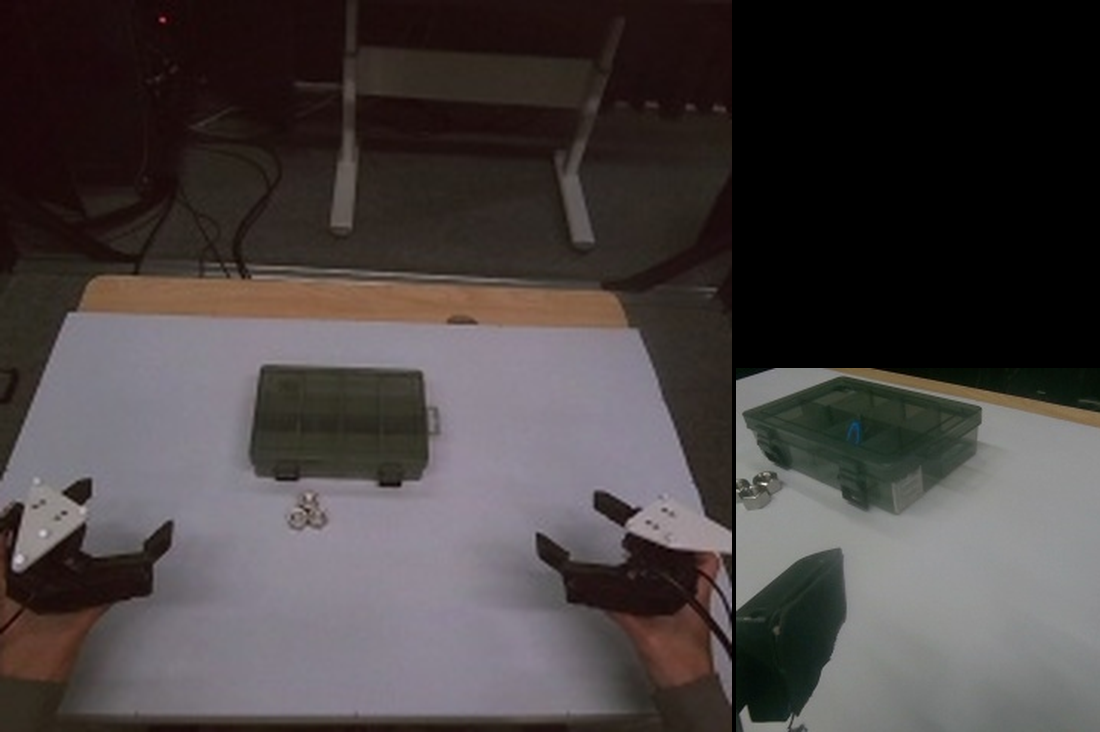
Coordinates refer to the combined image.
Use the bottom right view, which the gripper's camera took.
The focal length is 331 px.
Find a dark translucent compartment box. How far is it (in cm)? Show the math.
Location: (865, 426)
Edge pixels: (744, 418), (959, 466)
Size in pixels = √((959 − 744)² + (466 − 418)²) = 220 px
True size ≈ 21.4 cm
Distance = focal length × true size ÷ size in pixels = 331 × 21.4 ÷ 220 = 32.2 cm
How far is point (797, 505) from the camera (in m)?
0.284
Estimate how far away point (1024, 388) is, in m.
1.918
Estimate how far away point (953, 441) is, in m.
0.285
